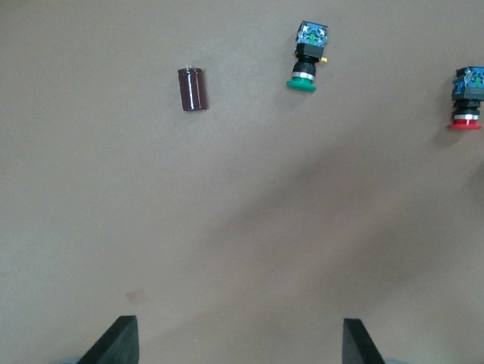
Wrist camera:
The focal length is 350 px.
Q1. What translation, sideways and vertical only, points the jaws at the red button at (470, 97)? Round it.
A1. The move is 28 cm to the right and 15 cm up.

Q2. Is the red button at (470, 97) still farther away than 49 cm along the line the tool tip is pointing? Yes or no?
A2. No.

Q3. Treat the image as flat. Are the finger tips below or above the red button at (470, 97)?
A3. The finger tips appear below the red button at (470, 97) in the image.

